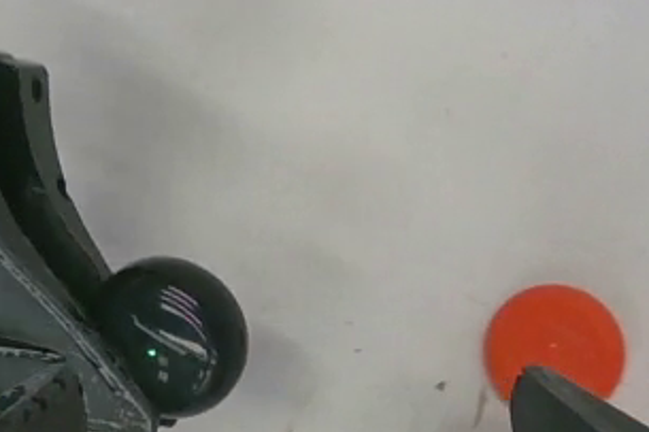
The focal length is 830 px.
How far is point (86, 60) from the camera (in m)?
0.406
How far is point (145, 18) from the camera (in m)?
0.407
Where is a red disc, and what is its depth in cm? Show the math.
Position in the image: (556, 328)
Edges: (485, 343), (624, 340)
Size in the image = √((624 - 485)² + (343 - 340)²) = 139 px
True size ≈ 4.7 cm
Depth = focal length × true size / size in the image = 830 × 4.7 / 139 = 28.1 cm
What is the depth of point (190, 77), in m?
0.388
